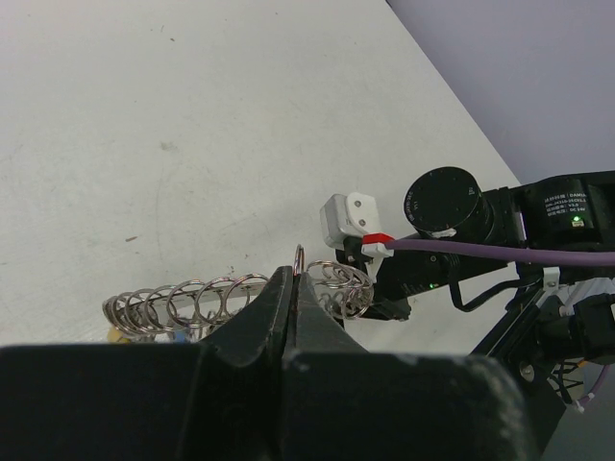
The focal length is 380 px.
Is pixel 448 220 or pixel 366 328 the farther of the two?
pixel 366 328

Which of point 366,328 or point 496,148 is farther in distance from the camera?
point 496,148

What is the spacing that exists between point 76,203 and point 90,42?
0.757 ft

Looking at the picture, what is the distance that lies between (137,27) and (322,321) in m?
0.576

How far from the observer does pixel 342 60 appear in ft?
2.239

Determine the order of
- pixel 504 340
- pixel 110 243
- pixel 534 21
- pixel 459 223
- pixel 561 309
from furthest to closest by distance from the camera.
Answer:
pixel 534 21
pixel 561 309
pixel 504 340
pixel 110 243
pixel 459 223

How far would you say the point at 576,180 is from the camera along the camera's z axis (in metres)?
0.286

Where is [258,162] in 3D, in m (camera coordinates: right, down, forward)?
(-0.063, -0.098, 0.514)

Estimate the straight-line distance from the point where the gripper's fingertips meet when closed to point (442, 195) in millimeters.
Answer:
178

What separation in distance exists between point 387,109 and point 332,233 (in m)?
0.455

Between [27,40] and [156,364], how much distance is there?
22.46 inches

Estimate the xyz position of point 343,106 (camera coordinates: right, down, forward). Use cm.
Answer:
(6.4, -21.6, 63.3)

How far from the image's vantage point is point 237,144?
511mm

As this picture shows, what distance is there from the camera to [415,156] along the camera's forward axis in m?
0.660

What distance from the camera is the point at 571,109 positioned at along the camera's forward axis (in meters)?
0.704

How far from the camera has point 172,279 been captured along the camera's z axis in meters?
0.405

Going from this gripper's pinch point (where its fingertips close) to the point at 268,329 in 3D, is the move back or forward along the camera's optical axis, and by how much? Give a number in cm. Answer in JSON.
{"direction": "back", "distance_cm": 6.3}

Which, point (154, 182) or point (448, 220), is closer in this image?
point (448, 220)

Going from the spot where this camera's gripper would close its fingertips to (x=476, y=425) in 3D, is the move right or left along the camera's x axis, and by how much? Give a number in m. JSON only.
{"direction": "right", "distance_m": 0.019}

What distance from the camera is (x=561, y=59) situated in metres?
0.685

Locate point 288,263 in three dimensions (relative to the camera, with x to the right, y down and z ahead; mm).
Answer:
(-21, 36, 472)

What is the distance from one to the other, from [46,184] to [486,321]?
1.995ft

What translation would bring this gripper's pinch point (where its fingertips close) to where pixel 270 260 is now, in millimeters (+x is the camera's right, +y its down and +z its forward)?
(-38, 15, 313)

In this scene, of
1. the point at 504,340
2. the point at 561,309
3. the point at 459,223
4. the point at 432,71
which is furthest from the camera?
the point at 432,71

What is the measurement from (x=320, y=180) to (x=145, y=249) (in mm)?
258

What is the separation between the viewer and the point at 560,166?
2.469ft

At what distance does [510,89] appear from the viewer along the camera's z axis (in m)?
0.766
